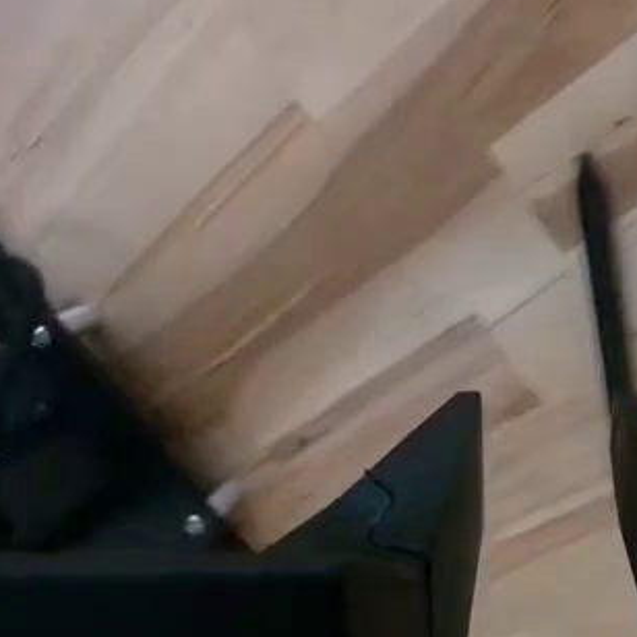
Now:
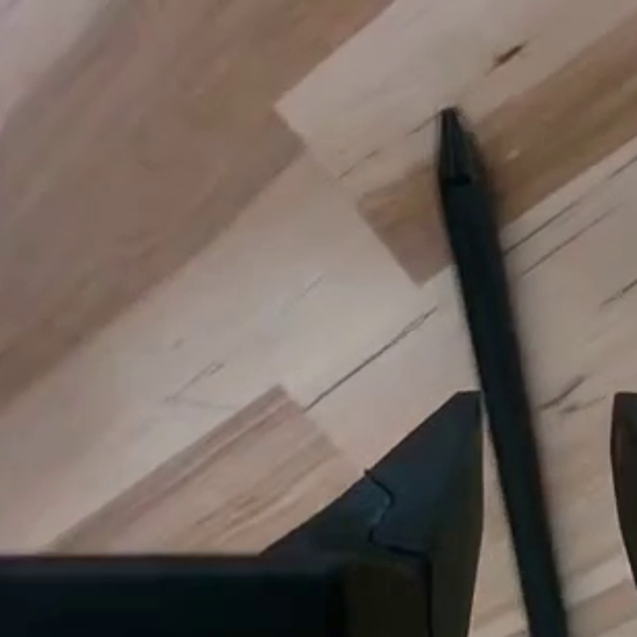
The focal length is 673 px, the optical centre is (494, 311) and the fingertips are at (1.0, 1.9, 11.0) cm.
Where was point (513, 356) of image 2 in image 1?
[617, 302]
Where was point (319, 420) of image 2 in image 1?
[497, 336]
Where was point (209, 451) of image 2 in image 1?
[432, 350]
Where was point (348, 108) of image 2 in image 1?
[530, 149]
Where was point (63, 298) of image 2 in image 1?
[357, 255]
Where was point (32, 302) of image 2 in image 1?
[340, 256]
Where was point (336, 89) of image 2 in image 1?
[524, 139]
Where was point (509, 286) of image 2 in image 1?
[617, 257]
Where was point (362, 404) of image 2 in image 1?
[523, 327]
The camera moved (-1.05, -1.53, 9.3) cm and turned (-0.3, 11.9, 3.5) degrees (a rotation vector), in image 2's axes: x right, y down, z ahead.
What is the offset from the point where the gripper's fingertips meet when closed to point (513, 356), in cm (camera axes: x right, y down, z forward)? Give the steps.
In image 1: (617, 302)
Lens distortion: small
Without the rotation = (617, 302) rotated by (0.3, -11.9, -3.5) degrees = (475, 295)
Shift in y = 295 - 356 = -61 px
Pixels from centre = 295 - 311 = -16 px
Depth = (focal length * move down - pixels from centre * move ahead) / shift = (673 * (-1.53) - (-16) * 9.3) / (-61) = (-1029.69 - (-148.8)) / (-61) = -880.89 / (-61) = 14.4 cm
Right of the camera = (x - centre x) * depth / focal length = (513 - 494) * 14.4 / 673 = 0.4 cm
Down from the camera = (y - centre y) * depth / focal length = (356 - 311) * 14.4 / 673 = 1.0 cm
From the fingertips = (right, down, depth) - fingertips = (0.4, 1.0, 14.4) - (1.0, 1.9, 11.0) = (-0.6, -0.9, 3.4) cm
Between the fingers? no
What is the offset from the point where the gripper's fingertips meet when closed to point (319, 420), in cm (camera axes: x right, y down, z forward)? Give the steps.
In image 1: (497, 336)
Lens distortion: small
Without the rotation = (497, 336) rotated by (0.3, -11.9, -3.5) degrees = (357, 337)
Shift in y = 337 - 420 = -83 px
Pixels from centre = 337 - 311 = 26 px
Depth = (focal length * move down - pixels from centre * move ahead) / shift = (673 * (-1.53) - 26 * 9.3) / (-83) = (-1029.69 - 241.8) / (-83) = -1271.49 / (-83) = 15.3 cm
Right of the camera = (x - centre x) * depth / focal length = (319 - 494) * 15.3 / 673 = -4.0 cm
Down from the camera = (y - centre y) * depth / focal length = (420 - 311) * 15.3 / 673 = 2.5 cm
From the fingertips = (right, down, depth) - fingertips = (-4.0, 2.5, 15.3) - (1.0, 1.9, 11.0) = (-5.0, 0.6, 4.3) cm
Between the fingers? no
